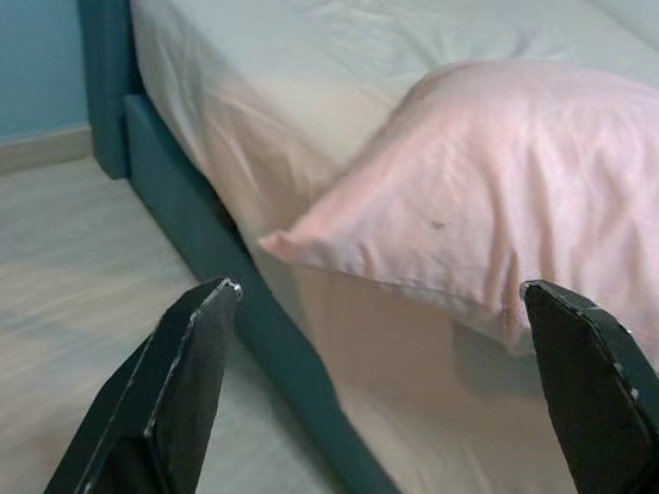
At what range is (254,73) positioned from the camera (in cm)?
51.7

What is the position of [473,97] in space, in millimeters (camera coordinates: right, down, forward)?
(103, -108, 339)

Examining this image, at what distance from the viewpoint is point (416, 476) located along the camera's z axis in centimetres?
47.4

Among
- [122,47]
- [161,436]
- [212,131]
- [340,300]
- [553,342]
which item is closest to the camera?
[161,436]

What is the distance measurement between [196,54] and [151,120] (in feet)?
0.62

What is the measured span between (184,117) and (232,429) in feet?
1.43

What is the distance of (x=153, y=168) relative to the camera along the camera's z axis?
2.530 feet

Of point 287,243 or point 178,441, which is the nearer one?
point 178,441

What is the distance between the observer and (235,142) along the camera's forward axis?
1.822 ft

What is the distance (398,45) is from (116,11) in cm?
39.2

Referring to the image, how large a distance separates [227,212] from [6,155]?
45.7cm

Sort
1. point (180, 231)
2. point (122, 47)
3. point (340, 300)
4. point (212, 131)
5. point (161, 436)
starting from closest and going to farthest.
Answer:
1. point (161, 436)
2. point (340, 300)
3. point (212, 131)
4. point (122, 47)
5. point (180, 231)

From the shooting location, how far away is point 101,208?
870 mm

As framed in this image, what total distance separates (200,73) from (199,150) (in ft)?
0.31

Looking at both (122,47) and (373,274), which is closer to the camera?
(373,274)

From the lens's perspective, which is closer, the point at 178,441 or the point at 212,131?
the point at 178,441

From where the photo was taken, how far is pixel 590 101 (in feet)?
1.11

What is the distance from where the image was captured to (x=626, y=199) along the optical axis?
0.983 feet

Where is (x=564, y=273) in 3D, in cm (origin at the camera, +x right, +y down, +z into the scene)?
(14.2, 1.6, 28.9)

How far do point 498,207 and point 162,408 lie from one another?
0.27 meters

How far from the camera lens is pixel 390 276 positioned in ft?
1.07

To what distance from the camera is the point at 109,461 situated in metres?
0.07

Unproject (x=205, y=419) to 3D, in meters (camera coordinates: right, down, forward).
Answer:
(-0.022, 0.031, 0.090)
